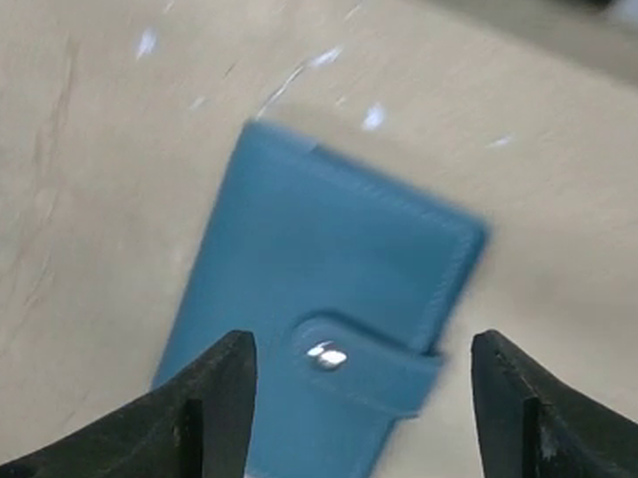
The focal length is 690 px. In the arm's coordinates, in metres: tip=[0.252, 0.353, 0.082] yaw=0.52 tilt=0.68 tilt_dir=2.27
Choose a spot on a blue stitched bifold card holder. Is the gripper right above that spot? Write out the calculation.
Blue stitched bifold card holder: at (327, 259)
Where the gripper would land: (389, 290)
Gap right in the picture ≈ -0.018 m
Gap up in the picture ≈ 0.009 m
Picture right, in the arm's axes = (cos(yaw), sin(yaw)) = (cos(0.52), sin(0.52)) = (0.868, 0.497)
Picture up, in the arm's axes = (-sin(yaw), cos(yaw)) = (-0.497, 0.868)
Move = gap right × picture right + gap up × picture up = -0.018 × (0.868, 0.497) + 0.009 × (-0.497, 0.868) = (-0.020, -0.001) m
Target = tip + move = (0.252, 0.353) + (-0.020, -0.001) = (0.232, 0.352) m
Length of the move = √((-0.020)² + (-0.001)²) = 0.02002 m
Lined up (within 0.02 m)? 0.02002 ≥ 0.02, so no
